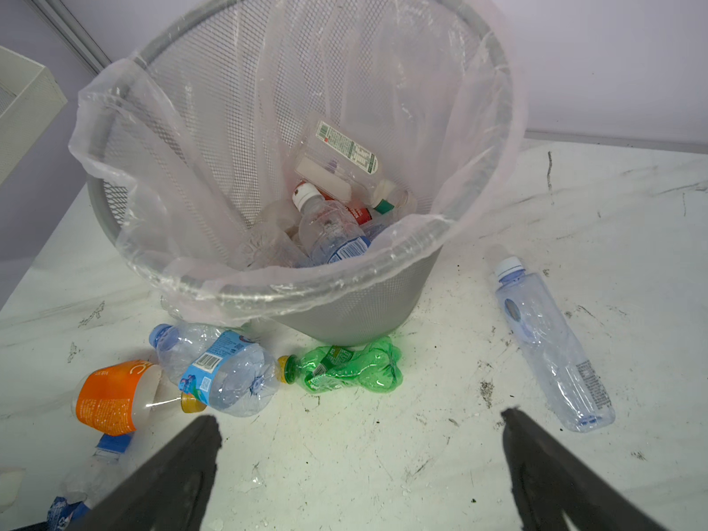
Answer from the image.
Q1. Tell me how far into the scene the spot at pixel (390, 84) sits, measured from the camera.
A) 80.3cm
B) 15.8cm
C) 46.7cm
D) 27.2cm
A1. D

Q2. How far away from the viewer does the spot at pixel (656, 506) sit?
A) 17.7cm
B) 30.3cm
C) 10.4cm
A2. B

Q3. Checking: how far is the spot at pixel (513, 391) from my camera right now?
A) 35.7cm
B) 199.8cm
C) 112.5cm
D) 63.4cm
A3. A

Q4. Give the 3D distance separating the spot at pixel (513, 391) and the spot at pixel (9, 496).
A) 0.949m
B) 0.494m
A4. B

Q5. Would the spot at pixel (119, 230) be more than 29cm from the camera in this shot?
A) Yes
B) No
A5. B

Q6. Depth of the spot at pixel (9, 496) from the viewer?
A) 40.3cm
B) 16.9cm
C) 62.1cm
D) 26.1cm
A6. D

